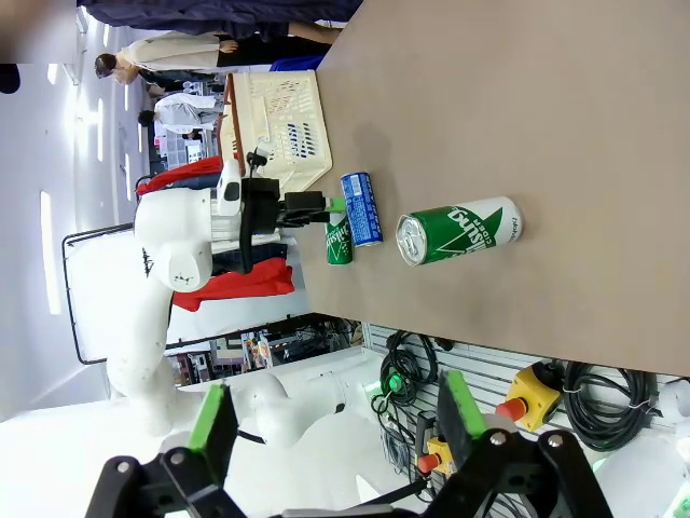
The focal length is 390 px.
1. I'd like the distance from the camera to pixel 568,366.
Approx. 49.2 centimeters
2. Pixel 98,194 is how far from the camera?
Approx. 453.1 centimeters
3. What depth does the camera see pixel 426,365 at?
Approx. 91.1 centimeters
